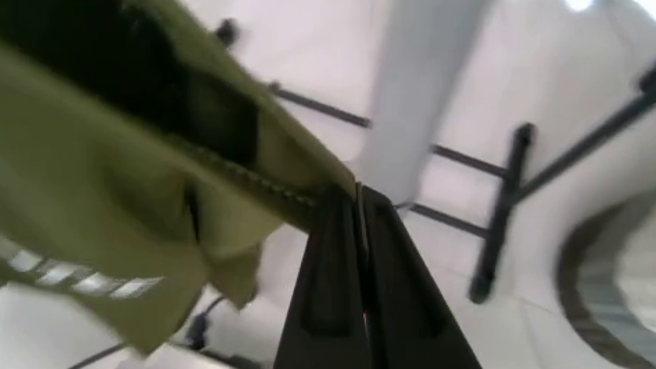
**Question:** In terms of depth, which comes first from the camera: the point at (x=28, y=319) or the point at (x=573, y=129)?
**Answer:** The point at (x=28, y=319).

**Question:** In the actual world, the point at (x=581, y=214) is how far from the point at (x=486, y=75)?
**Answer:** 37.5 cm.

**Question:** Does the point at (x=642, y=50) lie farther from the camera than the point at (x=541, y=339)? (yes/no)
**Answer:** Yes.

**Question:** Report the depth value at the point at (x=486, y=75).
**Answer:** 106.3 cm.

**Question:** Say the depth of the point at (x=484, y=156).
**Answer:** 98.6 cm.

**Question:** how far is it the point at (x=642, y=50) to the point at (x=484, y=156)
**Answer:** 50.3 cm.

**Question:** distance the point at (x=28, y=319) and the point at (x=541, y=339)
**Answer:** 100.4 cm.

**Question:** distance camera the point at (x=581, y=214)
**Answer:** 94.7 cm.

